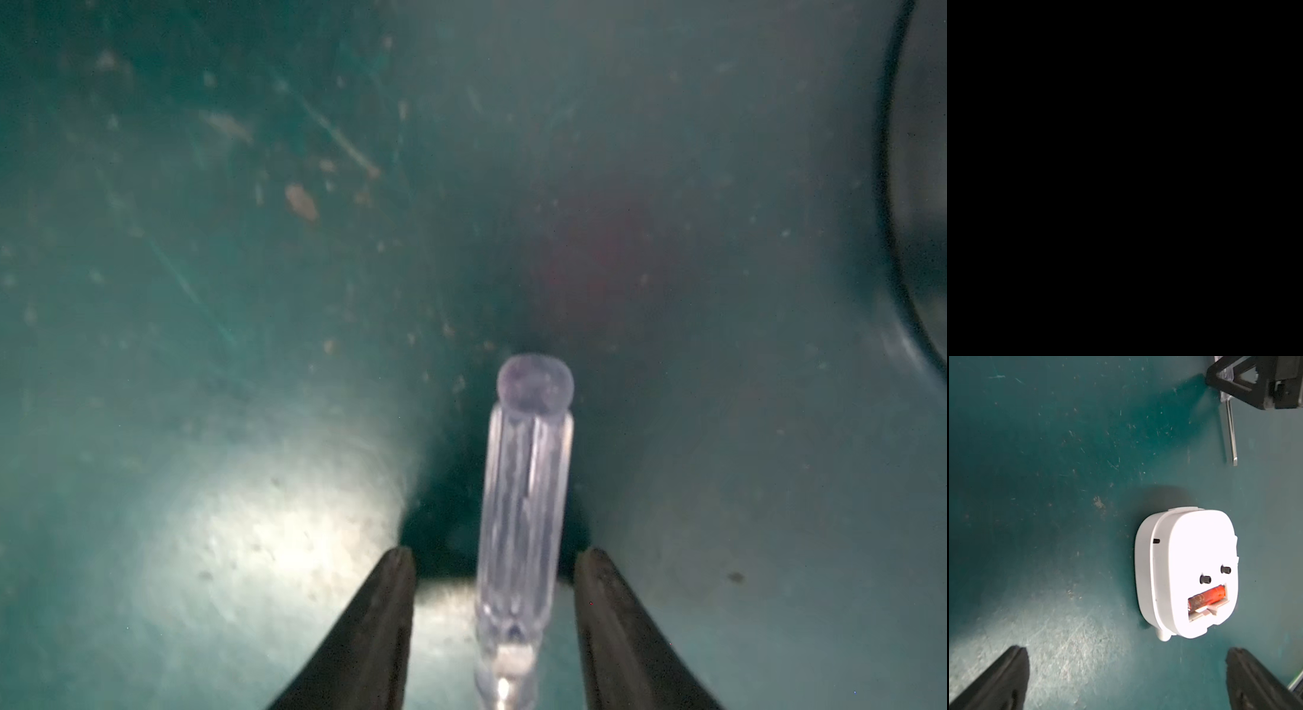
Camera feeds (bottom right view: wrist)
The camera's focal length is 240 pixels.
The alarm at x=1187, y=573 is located 9.3cm from the end effector's fingertips.
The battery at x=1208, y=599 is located 11.5cm from the end effector's fingertips.
